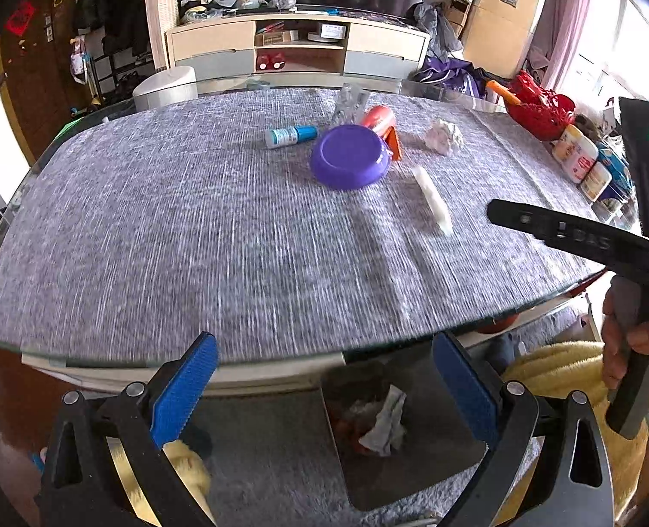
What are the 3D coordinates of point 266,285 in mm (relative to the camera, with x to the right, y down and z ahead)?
(-38, 15, 171)

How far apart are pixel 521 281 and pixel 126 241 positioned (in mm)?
349

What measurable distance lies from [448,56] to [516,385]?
193.1cm

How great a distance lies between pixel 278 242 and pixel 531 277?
0.234 meters

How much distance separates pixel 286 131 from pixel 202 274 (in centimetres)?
16.9

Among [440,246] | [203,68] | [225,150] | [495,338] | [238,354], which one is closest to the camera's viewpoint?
[238,354]

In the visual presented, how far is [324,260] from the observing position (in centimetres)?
18.6

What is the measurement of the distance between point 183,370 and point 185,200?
0.175 m

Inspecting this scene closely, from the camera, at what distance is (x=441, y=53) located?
116.9 centimetres

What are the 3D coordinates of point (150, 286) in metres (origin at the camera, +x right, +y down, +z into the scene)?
(-0.125, 0.017, 0.160)

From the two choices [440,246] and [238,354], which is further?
[440,246]

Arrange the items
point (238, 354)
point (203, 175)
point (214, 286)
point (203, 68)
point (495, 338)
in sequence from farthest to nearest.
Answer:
point (203, 68) → point (495, 338) → point (203, 175) → point (214, 286) → point (238, 354)

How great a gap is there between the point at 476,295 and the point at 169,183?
0.290 metres

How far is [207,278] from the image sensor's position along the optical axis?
0.169 meters

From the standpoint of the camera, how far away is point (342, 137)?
227 mm

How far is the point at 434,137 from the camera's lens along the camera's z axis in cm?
27.7

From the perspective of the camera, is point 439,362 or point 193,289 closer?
point 439,362

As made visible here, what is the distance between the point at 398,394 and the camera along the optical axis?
0.429m

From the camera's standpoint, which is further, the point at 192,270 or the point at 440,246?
the point at 440,246

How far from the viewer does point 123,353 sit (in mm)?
131

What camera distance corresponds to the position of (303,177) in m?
0.233

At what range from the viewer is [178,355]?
0.138 metres

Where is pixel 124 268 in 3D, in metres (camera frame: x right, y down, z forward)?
(-0.157, 0.005, 0.165)
